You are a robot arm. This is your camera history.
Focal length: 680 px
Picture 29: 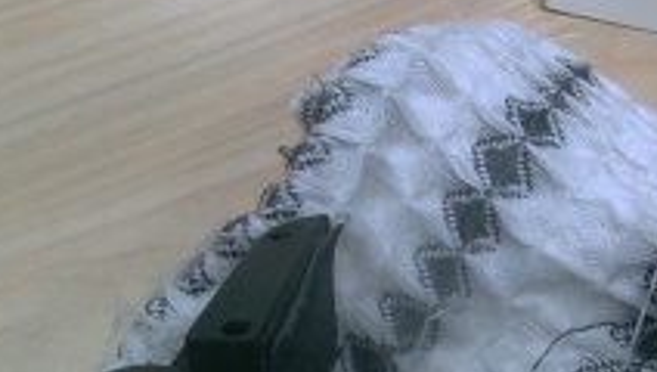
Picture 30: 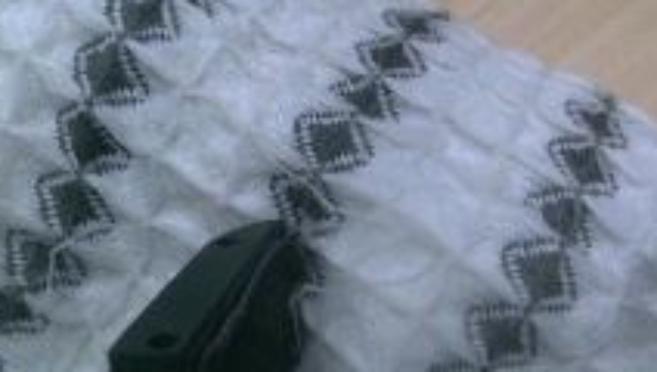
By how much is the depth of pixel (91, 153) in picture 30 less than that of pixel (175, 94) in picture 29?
5.3 cm
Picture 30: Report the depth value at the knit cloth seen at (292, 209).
approx. 9.8 cm
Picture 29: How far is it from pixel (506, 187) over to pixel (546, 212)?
approx. 0.7 cm
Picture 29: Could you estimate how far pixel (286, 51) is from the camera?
approx. 16.4 cm
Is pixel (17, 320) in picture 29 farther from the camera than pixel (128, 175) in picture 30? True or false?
true
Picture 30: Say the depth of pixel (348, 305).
approx. 9.3 cm
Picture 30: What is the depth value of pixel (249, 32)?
approx. 11.1 cm
